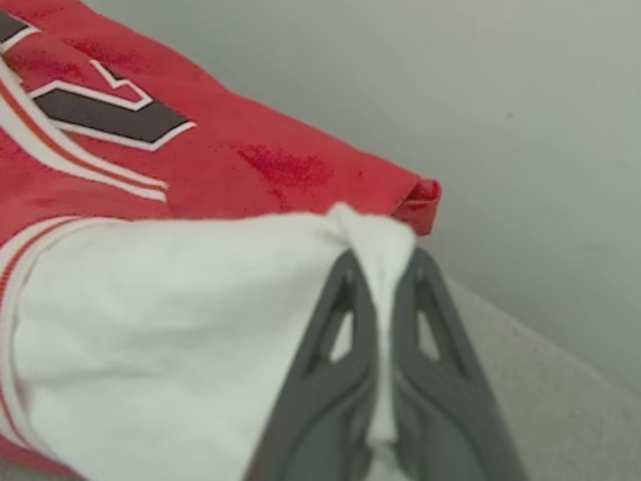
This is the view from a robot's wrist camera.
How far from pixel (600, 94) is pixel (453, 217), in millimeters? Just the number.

132

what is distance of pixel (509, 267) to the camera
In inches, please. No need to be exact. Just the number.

18

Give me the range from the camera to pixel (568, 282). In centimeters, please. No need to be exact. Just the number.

43

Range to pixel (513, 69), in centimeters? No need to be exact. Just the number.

37

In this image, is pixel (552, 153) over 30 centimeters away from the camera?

Yes.

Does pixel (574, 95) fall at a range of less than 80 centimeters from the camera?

Yes.

